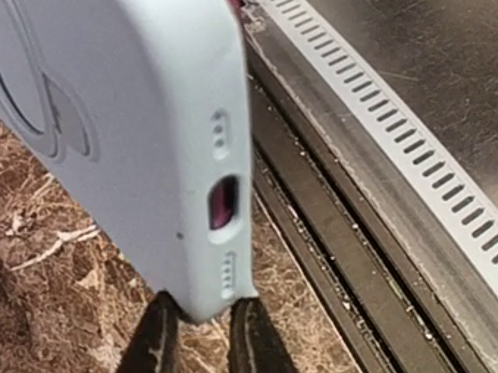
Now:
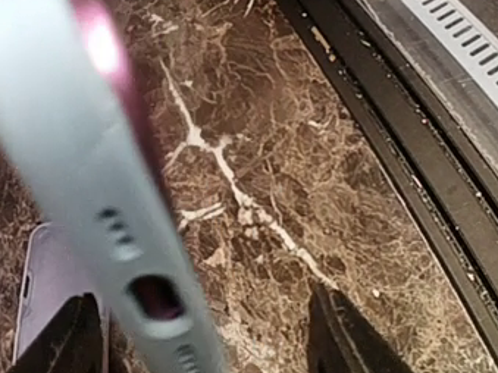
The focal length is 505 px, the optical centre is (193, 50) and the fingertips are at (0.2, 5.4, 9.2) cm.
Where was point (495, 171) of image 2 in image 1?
[372, 203]
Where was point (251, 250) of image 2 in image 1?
[125, 273]
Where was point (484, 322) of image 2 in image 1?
[360, 350]
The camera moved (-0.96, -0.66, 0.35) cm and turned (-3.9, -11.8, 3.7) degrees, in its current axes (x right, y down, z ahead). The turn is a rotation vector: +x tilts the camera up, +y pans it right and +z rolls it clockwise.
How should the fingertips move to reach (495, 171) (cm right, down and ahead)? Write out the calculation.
Same point in image 1: (372, 203)
Lens distortion: too large to triangulate
Depth ~ 27.1 cm
Right of the camera ~ 18.9 cm
Down from the camera ~ 7.6 cm
From the fingertips = (right, down, depth) - fingertips = (18.9, 7.6, 27.1) - (0.2, 5.4, 9.2) = (18.7, 2.2, 17.9) cm
Would closing now pinch that exact spot? no
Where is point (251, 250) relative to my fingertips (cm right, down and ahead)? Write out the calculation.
Same point in image 1: (125, 273)
Lens distortion: too large to triangulate
Depth ~ 30.9 cm
Right of the camera ~ 3.8 cm
Down from the camera ~ 13.0 cm
From the fingertips = (right, down, depth) - fingertips = (3.8, 13.0, 30.9) - (0.2, 5.4, 9.2) = (3.6, 7.6, 21.7) cm
Would closing now pinch that exact spot? no
